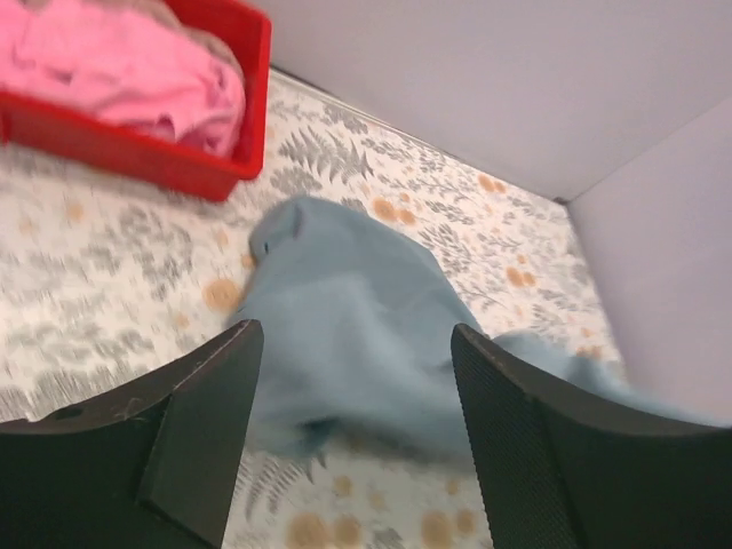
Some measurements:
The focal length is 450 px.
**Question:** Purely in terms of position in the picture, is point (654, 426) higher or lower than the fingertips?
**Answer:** lower

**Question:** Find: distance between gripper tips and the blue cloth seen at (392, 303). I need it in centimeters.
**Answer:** 41.1

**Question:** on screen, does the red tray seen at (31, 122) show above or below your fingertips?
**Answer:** above

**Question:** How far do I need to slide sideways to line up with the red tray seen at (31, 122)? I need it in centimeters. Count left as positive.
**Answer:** 28.3

